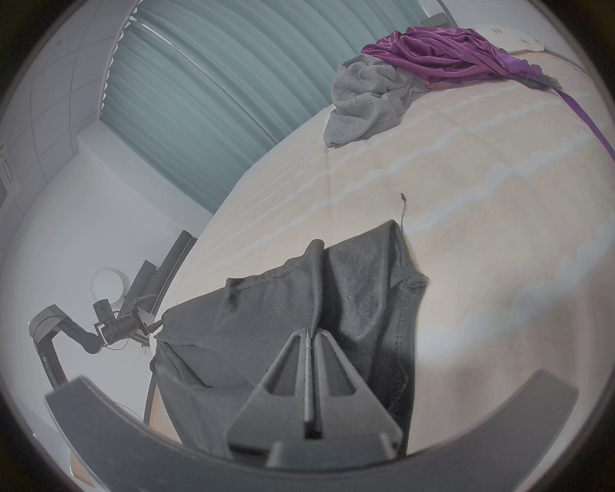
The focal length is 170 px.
Is it the case that the point at (166, 167) lies farther from the camera than the point at (396, 185)? Answer yes or no. Yes
Estimate the distance between the camera and the point at (267, 280). 6in
What's the camera's distance to the point at (291, 194)? 11in
From where the camera stands, is the point at (211, 317) or the point at (209, 210) closer? The point at (211, 317)
Report the depth value at the point at (321, 143). 14in
